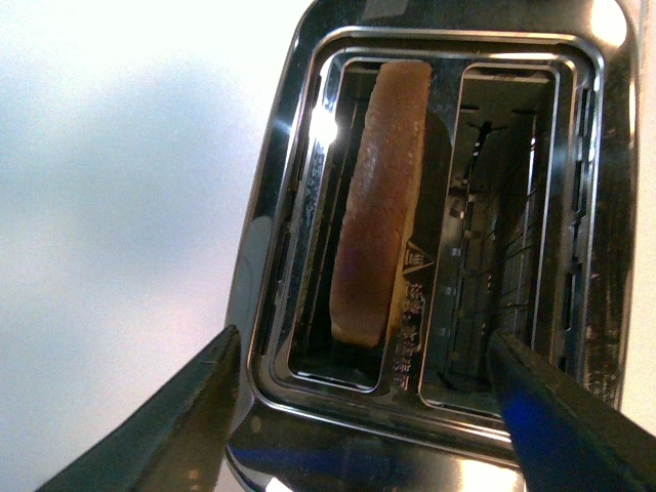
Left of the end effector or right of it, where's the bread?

The bread is positioned to the gripper's right.

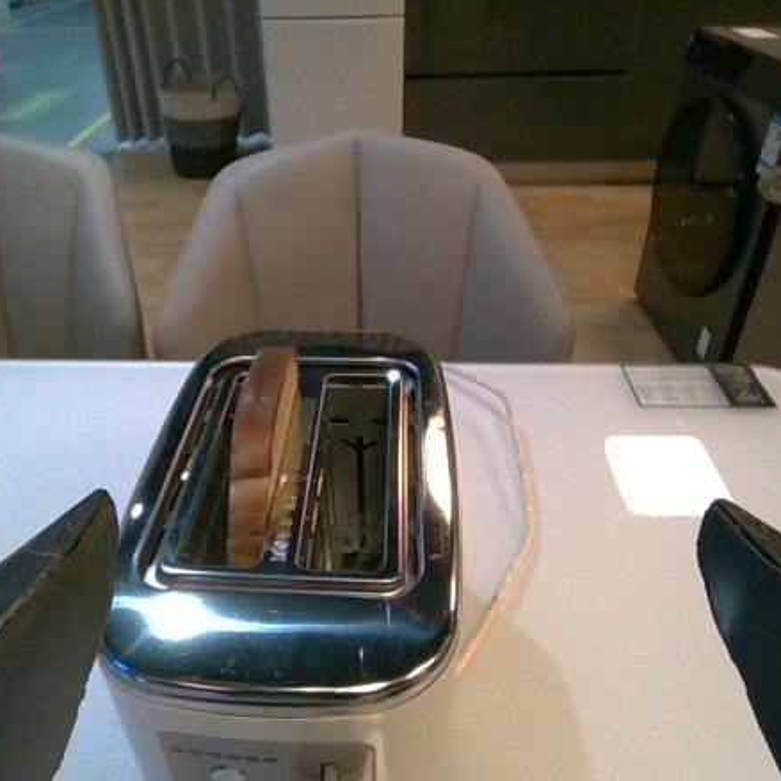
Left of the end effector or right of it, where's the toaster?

The toaster is positioned to the gripper's left.

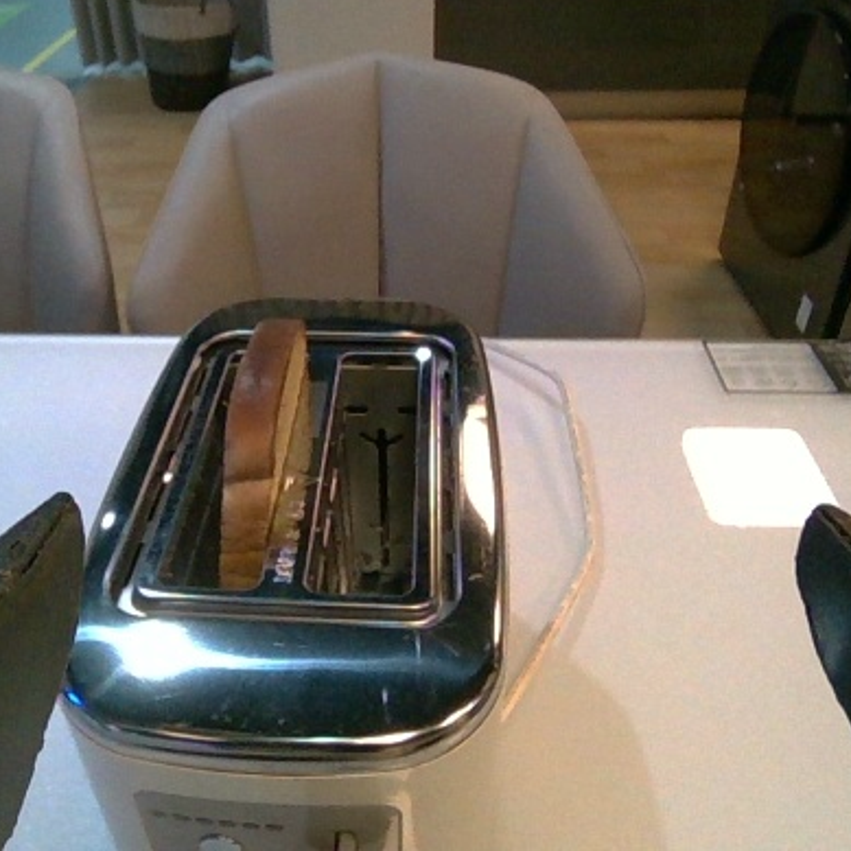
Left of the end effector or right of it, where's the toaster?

The toaster is positioned to the gripper's left.

